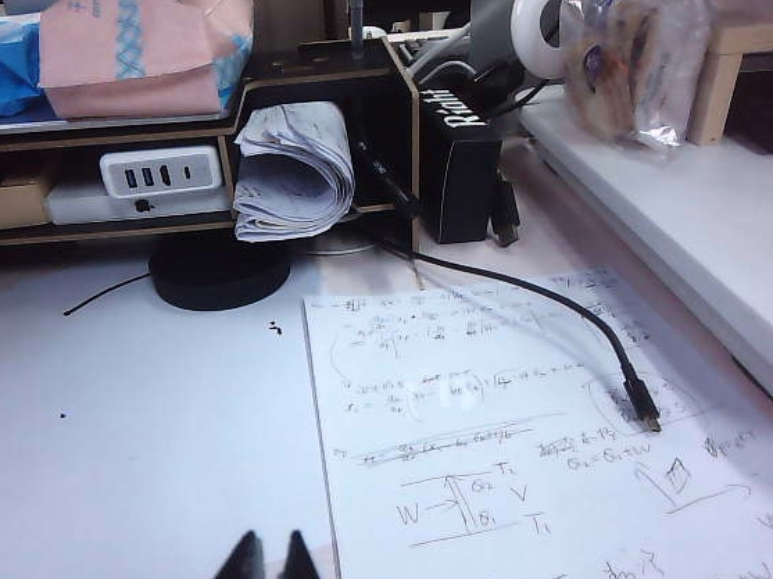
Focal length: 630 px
* **end effector to the written sheet at pixel (510, 449) axial:** 159 mm
* **lateral correction for the written sheet at pixel (510, 449):** Right
